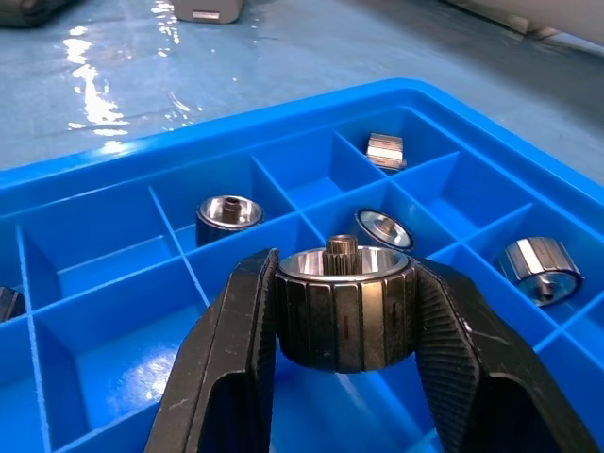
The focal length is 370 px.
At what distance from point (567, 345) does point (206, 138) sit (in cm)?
17.8

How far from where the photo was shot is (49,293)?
156 millimetres

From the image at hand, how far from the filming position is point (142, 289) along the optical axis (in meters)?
0.147

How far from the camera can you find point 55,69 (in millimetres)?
352

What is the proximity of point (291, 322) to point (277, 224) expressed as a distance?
0.091m

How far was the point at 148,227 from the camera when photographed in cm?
19.1

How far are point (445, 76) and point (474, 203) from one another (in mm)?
238

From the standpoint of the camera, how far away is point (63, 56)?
37.3 centimetres

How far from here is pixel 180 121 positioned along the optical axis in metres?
0.300

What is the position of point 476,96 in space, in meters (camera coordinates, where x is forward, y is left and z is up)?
(0.368, -0.180, 0.131)

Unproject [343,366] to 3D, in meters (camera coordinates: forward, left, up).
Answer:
(0.079, -0.010, -0.030)

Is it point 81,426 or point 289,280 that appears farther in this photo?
point 81,426

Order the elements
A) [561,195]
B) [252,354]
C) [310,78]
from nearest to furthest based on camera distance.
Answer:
[252,354] < [561,195] < [310,78]

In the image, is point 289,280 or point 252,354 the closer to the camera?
point 252,354

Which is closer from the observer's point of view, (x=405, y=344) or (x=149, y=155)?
(x=405, y=344)

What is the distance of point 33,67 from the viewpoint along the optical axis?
350 millimetres

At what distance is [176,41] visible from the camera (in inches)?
16.44

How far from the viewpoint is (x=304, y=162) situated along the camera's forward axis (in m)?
0.224

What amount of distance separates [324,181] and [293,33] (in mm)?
307

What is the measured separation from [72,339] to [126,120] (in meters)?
0.205

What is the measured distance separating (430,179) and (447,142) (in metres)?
0.027

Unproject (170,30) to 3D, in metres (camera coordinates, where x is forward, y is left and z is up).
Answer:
(0.442, 0.151, 0.237)

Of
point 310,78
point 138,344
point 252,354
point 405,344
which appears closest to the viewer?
point 252,354
